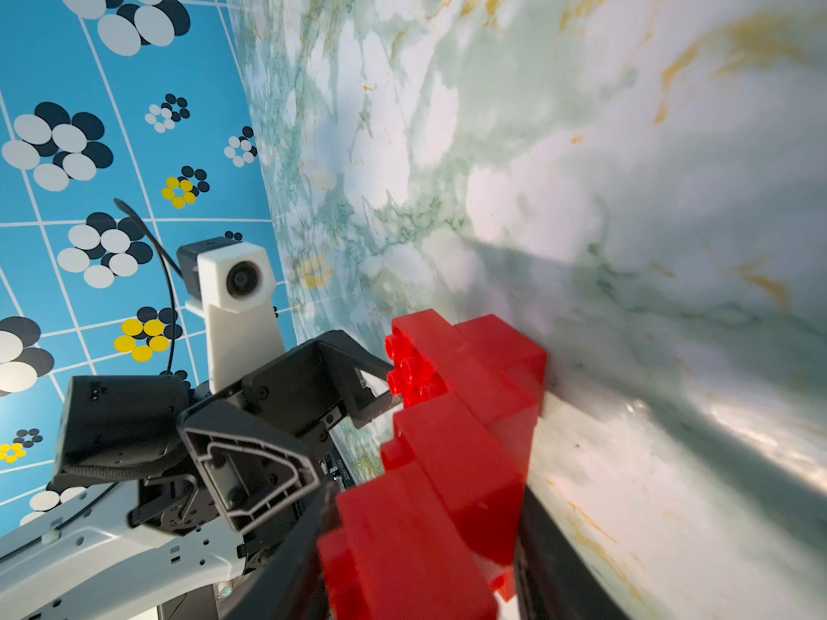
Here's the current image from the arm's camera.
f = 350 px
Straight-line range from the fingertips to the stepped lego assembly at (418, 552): 0.035 metres.
